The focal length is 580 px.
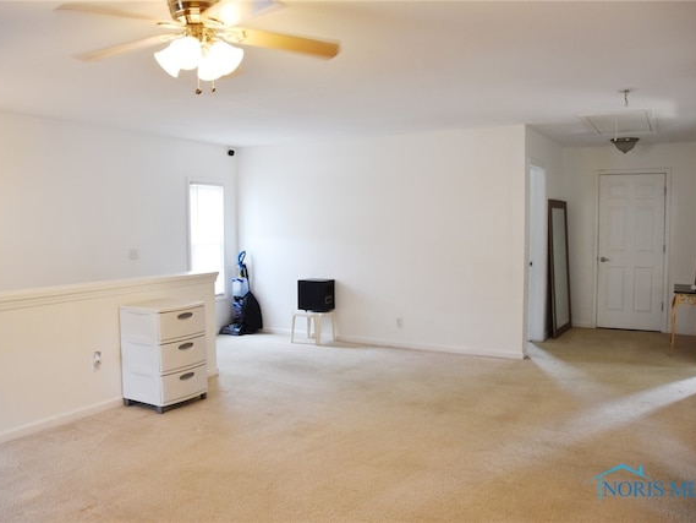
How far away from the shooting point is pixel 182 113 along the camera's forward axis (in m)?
4.98

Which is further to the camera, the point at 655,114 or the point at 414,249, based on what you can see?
the point at 414,249

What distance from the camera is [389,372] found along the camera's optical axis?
5294mm

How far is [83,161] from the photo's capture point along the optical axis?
5411 mm

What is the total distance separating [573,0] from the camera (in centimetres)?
251

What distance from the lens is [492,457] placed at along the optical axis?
3395 millimetres

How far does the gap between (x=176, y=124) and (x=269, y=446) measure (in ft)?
11.1

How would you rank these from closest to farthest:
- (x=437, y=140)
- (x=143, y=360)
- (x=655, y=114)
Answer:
(x=143, y=360)
(x=655, y=114)
(x=437, y=140)

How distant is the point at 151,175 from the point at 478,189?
347 centimetres

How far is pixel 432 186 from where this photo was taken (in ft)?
20.3

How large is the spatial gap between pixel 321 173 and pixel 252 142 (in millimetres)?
915

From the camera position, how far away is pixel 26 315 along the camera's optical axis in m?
3.75

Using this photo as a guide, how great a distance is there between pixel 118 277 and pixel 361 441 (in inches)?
132

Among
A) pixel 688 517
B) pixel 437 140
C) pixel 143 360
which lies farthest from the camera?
pixel 437 140

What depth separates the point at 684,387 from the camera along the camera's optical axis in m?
4.82

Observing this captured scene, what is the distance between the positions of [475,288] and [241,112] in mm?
2935

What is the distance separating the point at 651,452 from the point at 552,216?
151 inches

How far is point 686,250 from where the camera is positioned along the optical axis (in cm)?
716

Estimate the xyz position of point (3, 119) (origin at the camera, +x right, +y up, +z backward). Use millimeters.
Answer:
(-2877, 1183, -4747)

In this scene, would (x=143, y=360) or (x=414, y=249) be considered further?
(x=414, y=249)

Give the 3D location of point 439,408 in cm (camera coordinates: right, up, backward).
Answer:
(68, -109, -429)

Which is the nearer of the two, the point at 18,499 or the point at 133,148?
the point at 18,499

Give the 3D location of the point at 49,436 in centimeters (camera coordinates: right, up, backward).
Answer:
(-194, -114, -371)
